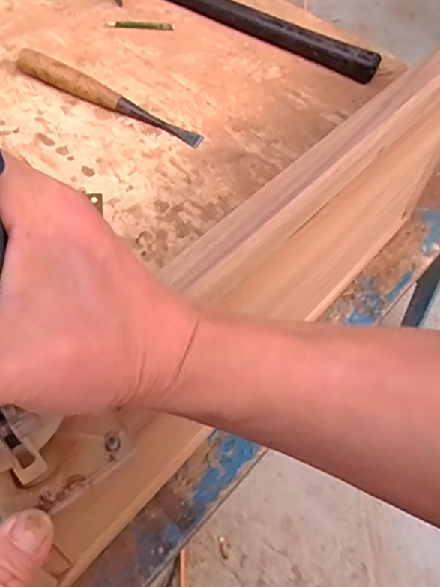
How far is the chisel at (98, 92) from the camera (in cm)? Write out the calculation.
Edge pixels: (18, 56), (200, 143)
Actual size ≈ 23.2 cm
Apparent size = √((200 - 18)² + (143 - 56)²) = 202 px
Focal length ≈ 510 px
Depth = focal length · actual size / apparent size = 510 · 23.2 / 202 = 58.6 cm
